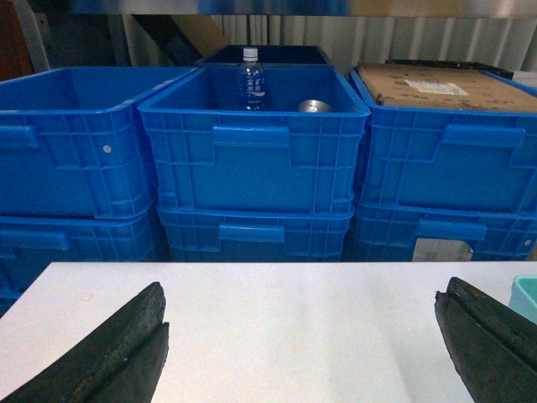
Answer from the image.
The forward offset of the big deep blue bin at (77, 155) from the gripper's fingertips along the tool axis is 34.6 centimeters.
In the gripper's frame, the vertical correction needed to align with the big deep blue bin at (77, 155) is 9.4 centimeters down.
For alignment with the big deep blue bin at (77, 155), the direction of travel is left.
